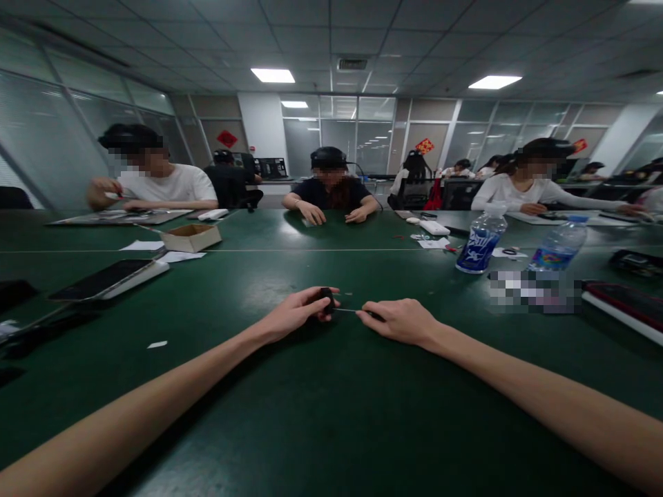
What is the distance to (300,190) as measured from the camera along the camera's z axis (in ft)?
3.969

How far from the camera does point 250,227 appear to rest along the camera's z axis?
921mm

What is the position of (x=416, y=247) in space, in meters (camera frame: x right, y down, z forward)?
(0.280, -0.003, 0.691)

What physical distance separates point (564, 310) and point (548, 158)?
124.7 cm

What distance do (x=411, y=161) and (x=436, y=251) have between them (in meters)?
2.239

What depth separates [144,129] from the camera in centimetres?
100.3

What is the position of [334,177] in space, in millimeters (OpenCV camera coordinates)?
(17, -499, 1134)

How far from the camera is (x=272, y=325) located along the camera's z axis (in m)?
0.299

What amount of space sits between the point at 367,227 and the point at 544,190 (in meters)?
1.280

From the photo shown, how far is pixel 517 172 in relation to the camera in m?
1.205

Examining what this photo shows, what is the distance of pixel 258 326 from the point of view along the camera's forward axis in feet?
0.972

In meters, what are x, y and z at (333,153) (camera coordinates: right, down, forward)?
(0.013, -0.611, 1.043)

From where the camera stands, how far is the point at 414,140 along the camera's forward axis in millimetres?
5614

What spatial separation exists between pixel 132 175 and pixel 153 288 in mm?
1344

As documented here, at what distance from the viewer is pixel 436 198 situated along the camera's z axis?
2323 mm

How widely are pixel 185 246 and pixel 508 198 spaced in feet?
5.688

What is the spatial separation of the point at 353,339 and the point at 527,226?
1158 mm

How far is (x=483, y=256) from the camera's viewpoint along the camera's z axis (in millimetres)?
495
